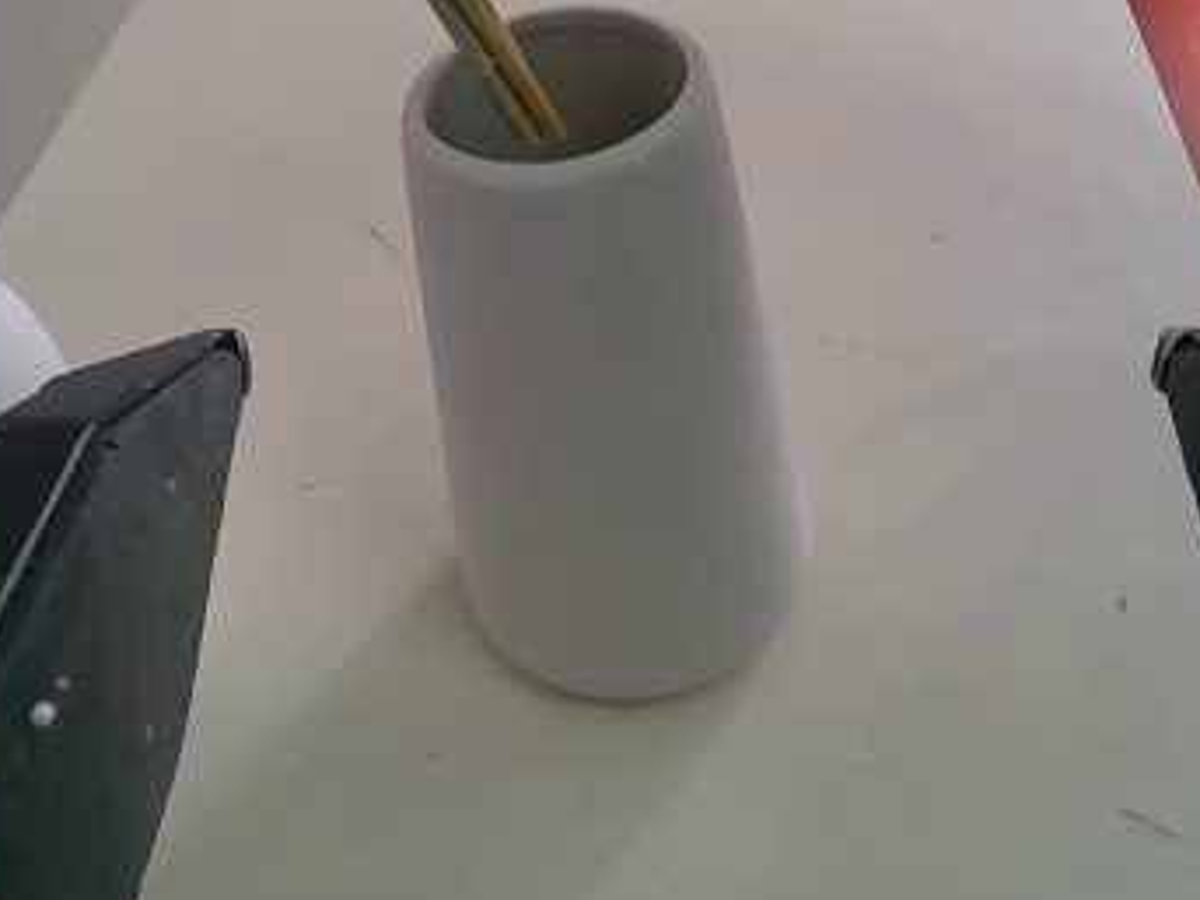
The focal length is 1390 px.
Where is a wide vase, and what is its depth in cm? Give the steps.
Location: (603, 383)
Edge pixels: (435, 380), (761, 331)
Apparent span = √((761 - 435)² + (380 - 331)²) = 330 px
Physical span ≈ 6.7 cm
Distance = focal length × physical span / apparent span = 1390 × 6.7 / 330 = 28.2 cm
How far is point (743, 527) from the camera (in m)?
0.296
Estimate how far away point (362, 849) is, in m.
0.287
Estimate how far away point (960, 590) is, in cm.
31.1
